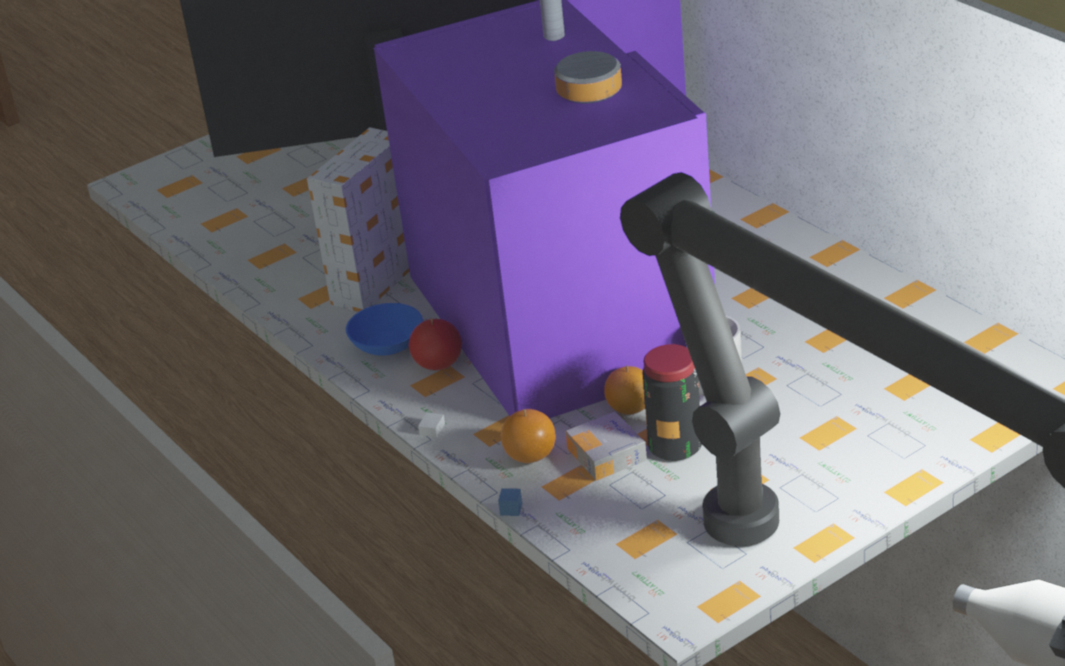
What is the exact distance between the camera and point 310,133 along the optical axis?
3049mm

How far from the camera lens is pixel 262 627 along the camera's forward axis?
2.146 m

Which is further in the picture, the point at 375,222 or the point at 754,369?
the point at 375,222

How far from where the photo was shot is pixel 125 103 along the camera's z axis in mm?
5312

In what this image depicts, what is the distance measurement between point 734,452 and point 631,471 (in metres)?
0.253

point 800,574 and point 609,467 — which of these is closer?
point 800,574

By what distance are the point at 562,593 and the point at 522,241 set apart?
124.5 centimetres

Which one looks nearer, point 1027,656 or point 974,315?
point 1027,656

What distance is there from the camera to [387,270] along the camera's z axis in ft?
9.416

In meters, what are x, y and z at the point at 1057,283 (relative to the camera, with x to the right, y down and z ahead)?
(0.679, -0.064, 2.543)

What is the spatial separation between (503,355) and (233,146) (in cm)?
73.6

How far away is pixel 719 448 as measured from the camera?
227.6 cm

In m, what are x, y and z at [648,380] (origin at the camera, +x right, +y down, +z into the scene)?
(0.144, 0.059, 2.433)

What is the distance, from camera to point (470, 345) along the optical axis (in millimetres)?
2689

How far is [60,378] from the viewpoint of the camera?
2.417 m

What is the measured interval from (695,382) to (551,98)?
413mm

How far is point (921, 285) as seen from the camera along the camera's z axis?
2762 millimetres

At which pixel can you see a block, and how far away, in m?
[431,424], 2.581 m

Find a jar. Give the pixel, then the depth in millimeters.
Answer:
(671,402), 2432 millimeters
